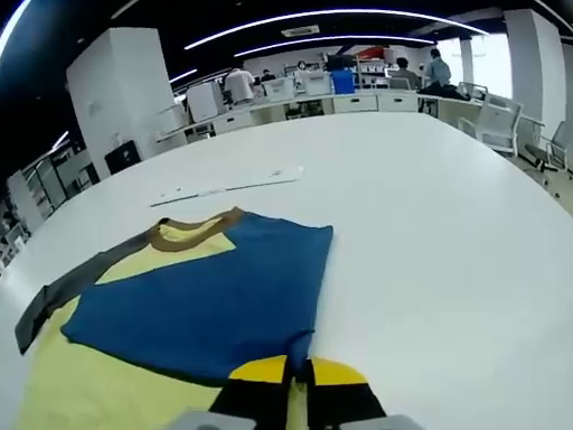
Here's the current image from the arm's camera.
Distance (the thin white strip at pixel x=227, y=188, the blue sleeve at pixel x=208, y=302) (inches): 9.3
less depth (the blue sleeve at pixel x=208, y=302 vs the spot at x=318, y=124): blue sleeve at pixel x=208, y=302
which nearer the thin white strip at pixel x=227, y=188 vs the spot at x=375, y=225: spot at x=375, y=225
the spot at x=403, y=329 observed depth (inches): 4.9
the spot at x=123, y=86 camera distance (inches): 79.8
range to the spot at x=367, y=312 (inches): 5.6
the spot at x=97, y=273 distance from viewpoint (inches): 9.6
